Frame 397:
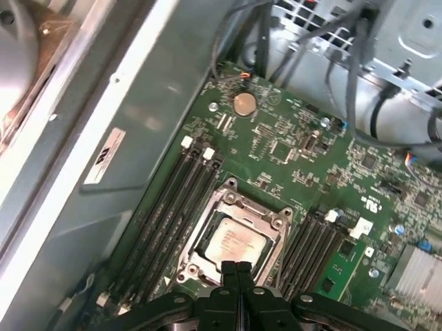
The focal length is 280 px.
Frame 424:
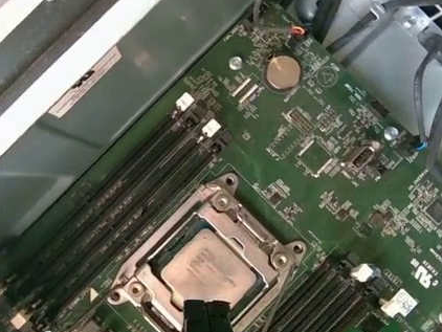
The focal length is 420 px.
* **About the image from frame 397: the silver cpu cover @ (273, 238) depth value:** 234 mm
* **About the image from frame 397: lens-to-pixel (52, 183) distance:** 93 mm
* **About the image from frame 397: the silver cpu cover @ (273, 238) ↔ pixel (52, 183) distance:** 183 mm
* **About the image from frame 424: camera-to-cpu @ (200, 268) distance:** 233 mm
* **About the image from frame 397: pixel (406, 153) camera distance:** 230 mm
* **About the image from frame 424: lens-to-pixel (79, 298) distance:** 234 mm
